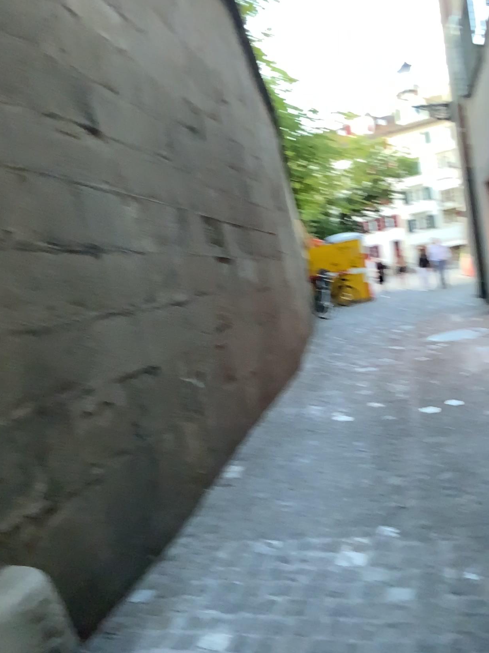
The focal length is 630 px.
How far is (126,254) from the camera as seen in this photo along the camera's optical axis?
2.92m

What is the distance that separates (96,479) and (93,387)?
0.37m

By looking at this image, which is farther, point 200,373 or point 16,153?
point 200,373

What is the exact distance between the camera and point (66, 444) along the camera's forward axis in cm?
242

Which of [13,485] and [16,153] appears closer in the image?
[13,485]

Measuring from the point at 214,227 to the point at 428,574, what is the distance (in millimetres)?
2524

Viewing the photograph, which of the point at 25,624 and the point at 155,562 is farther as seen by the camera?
the point at 155,562

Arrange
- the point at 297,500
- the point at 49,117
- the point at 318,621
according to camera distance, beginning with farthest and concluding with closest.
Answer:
the point at 297,500, the point at 49,117, the point at 318,621

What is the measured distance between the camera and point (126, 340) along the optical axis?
279cm

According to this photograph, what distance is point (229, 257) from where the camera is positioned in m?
4.33

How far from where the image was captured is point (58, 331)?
2493 mm

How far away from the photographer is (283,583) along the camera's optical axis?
2460mm

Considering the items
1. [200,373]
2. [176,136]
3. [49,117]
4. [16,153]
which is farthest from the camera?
[176,136]

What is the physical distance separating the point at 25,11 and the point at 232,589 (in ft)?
8.12

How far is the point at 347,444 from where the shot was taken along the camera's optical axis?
3988 mm

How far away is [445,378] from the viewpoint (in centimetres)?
491

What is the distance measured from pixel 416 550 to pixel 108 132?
7.64ft

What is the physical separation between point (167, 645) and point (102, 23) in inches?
122

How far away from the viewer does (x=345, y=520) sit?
293 centimetres

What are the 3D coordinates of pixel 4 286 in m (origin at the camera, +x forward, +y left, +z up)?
(2.35, 0.89, 0.15)

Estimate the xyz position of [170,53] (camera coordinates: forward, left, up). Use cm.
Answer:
(419, 49, 181)

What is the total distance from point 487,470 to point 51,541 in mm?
2168

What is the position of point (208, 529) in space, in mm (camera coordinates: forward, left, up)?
(3007, 171, -980)
